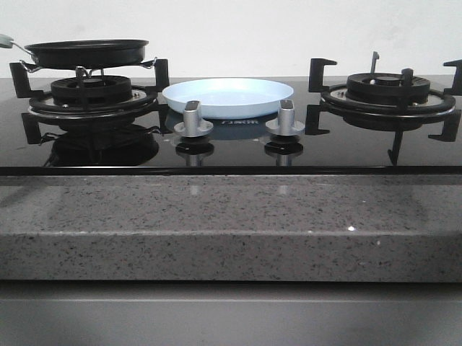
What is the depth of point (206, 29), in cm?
75.1
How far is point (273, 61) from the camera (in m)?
0.769
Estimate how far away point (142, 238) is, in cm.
23.5
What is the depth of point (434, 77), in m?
0.777
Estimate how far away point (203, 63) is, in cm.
77.9
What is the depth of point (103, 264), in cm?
24.4
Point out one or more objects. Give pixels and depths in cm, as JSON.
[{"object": "black glass cooktop", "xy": [234, 147], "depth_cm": 85.2}]
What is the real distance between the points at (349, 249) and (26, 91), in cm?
49.1
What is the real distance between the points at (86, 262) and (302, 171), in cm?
18.6
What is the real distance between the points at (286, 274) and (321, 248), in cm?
3.1
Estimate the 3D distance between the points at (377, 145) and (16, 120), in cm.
85.2
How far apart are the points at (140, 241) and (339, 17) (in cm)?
68.6
